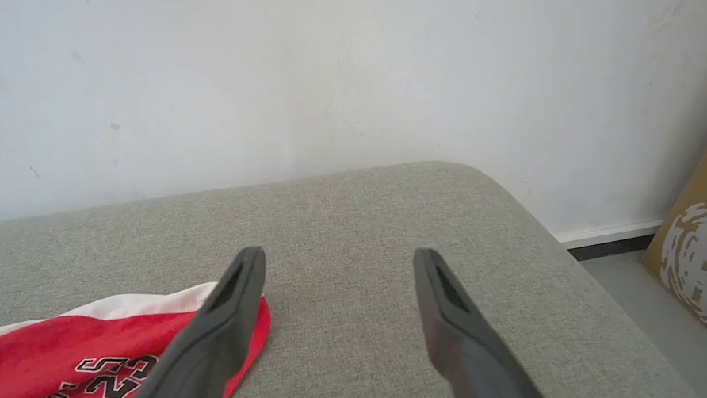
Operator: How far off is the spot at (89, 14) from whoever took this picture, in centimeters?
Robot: 42.7 centimeters
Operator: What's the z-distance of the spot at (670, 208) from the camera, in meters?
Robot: 0.779 meters
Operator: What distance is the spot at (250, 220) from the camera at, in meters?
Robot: 0.393 meters
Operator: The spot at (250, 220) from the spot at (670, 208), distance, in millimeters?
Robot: 831 millimeters
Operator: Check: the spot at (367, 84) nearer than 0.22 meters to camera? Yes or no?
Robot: no
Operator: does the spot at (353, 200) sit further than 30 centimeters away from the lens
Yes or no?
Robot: yes
